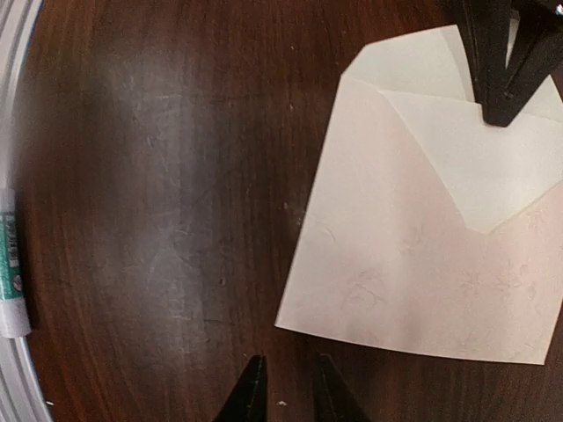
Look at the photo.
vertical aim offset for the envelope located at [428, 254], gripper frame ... up 21 mm
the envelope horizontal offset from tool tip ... right 61 mm
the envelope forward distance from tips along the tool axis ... 39 mm
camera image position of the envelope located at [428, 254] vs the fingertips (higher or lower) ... higher
